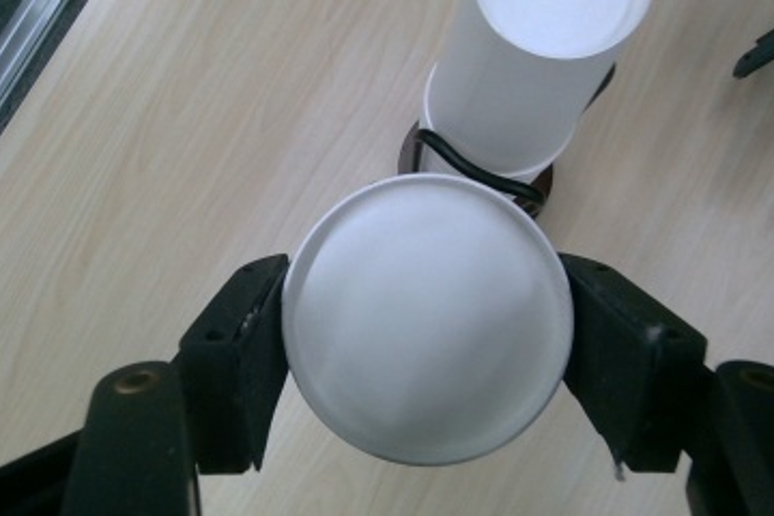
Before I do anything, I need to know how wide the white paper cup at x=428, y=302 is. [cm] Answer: Maybe 5.3 cm.
